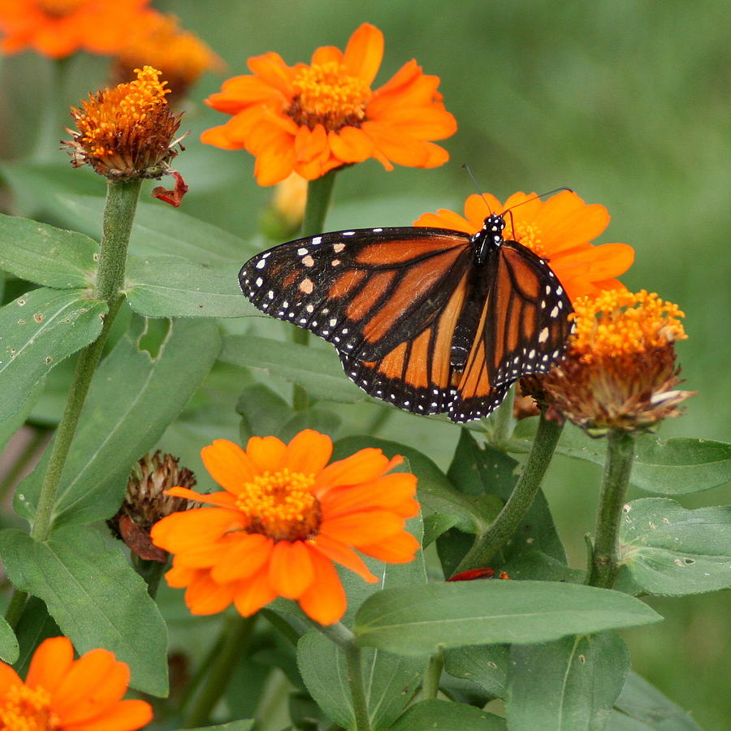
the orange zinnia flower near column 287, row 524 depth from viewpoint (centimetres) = 34.3
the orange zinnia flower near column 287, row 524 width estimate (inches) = 2.2
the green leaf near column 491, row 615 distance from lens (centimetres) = 33.8
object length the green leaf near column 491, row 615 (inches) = 2.4
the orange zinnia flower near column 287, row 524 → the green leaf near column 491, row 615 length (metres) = 0.047
